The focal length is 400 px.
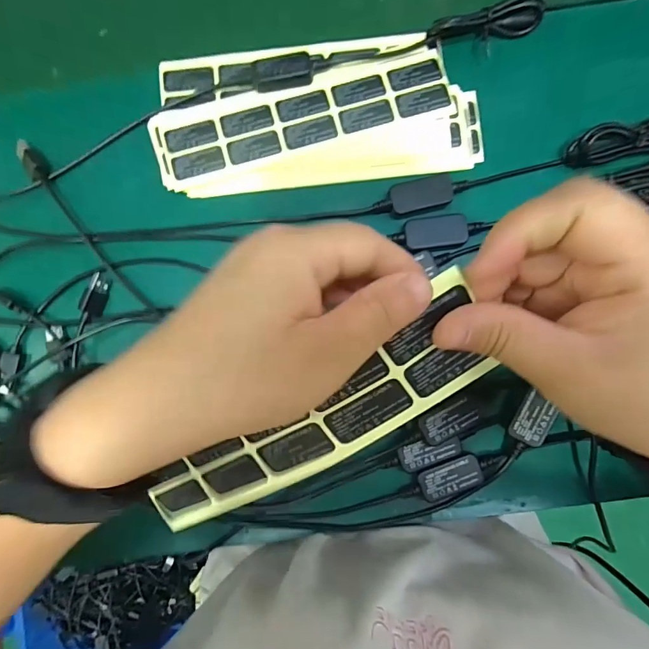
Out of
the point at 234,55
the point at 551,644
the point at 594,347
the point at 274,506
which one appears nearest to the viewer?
the point at 594,347

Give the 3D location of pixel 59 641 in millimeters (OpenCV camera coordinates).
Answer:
(-520, 621, 738)

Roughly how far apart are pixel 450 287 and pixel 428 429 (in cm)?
13.2

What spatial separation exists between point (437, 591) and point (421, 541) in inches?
2.18

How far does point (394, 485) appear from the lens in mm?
273

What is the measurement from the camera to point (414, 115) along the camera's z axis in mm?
293

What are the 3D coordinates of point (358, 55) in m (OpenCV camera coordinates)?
(0.024, -0.193, 0.305)

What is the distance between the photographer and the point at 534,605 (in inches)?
6.98

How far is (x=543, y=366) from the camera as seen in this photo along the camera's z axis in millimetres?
144

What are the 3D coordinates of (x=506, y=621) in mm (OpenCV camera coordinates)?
(78, 128, 170)

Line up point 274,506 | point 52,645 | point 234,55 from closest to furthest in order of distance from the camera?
point 274,506, point 234,55, point 52,645

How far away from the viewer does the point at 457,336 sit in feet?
0.491

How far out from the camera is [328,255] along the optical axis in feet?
0.447

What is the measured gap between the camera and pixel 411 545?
0.243 meters

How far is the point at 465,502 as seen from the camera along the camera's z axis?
0.273 meters

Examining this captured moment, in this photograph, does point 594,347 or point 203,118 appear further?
point 203,118

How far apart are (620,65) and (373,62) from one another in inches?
7.91

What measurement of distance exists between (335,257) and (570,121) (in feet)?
0.928

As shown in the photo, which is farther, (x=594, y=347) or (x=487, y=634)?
(x=487, y=634)

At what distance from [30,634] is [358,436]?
3.068 ft

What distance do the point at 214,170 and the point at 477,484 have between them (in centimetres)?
27.9

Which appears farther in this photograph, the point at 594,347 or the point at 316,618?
the point at 316,618

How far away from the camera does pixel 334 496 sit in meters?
0.274
